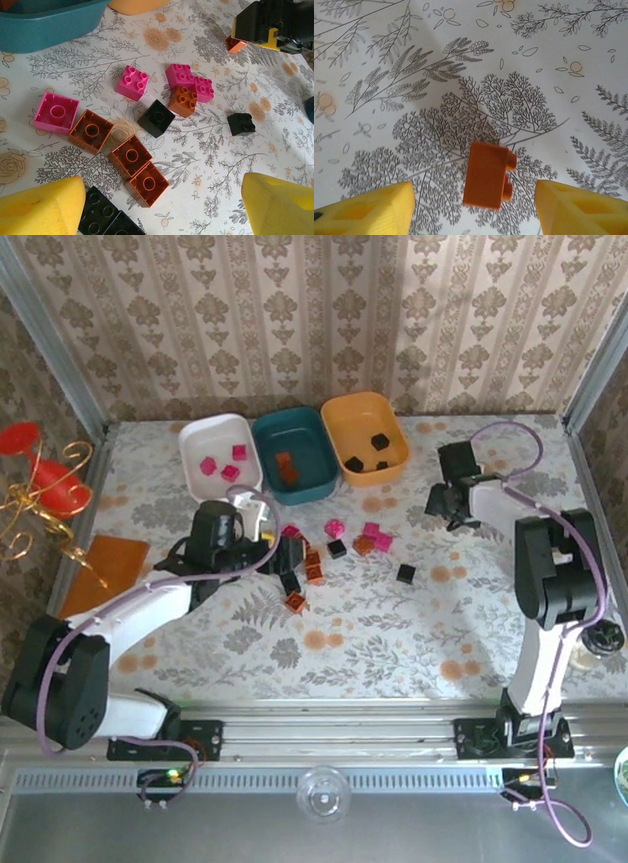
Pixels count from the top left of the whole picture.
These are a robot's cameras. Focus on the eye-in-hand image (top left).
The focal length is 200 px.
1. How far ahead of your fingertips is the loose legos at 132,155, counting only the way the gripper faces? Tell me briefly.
About 0.098 metres.
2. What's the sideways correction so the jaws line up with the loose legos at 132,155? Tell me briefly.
Looks like 0.030 metres left.
